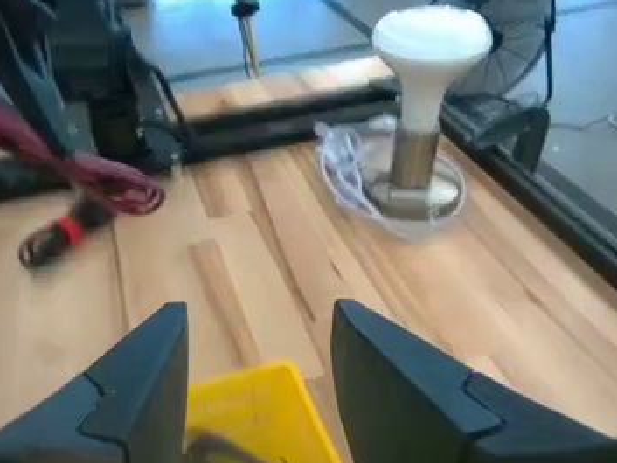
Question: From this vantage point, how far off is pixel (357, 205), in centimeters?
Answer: 55.3 cm

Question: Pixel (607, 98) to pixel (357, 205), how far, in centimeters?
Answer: 231.1 cm

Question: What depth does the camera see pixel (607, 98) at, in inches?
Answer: 98.4 in

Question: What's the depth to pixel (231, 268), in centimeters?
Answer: 50.6 cm

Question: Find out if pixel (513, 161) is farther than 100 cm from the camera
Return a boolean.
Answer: false

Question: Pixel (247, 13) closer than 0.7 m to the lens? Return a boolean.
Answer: false

